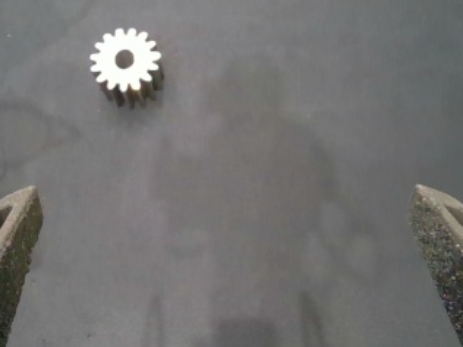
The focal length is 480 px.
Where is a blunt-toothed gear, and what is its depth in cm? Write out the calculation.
Pixel: (126, 59)
Opposite edges: (114, 31), (141, 103)
Size in the image = √((141 - 114)² + (103 - 31)²) = 77 px
Real size ≈ 5.4 cm
Distance from the camera = focal length · real size / size in the image = 480 · 5.4 / 77 = 33.7 cm
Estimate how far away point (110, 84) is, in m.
0.340
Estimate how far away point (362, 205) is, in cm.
34.1
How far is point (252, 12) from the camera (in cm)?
37.4
